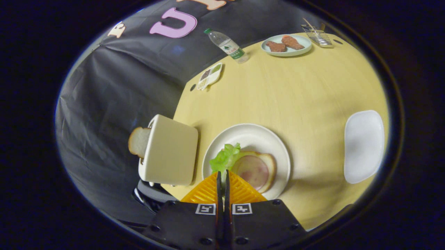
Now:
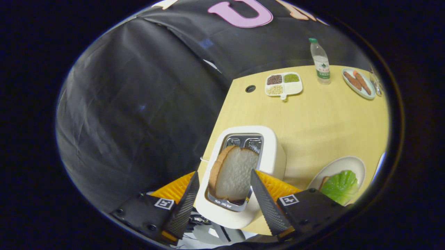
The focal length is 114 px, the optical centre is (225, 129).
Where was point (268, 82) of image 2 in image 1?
[201, 78]
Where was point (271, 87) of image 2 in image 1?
[201, 82]
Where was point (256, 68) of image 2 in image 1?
[202, 68]
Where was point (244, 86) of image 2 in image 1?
[190, 86]
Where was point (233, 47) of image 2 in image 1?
[177, 57]
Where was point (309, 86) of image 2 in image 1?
[228, 70]
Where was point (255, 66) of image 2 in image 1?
[200, 67]
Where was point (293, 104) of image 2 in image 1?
[212, 91]
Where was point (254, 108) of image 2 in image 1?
[191, 103]
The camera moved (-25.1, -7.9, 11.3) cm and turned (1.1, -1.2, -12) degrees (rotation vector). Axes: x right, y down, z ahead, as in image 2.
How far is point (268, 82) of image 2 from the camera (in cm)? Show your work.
In image 1: (201, 78)
Lens distortion: too large to triangulate
Estimated depth ≈ 46.1 cm
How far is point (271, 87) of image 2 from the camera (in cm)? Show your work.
In image 1: (201, 82)
Lens distortion: too large to triangulate
Estimated depth ≈ 43.2 cm
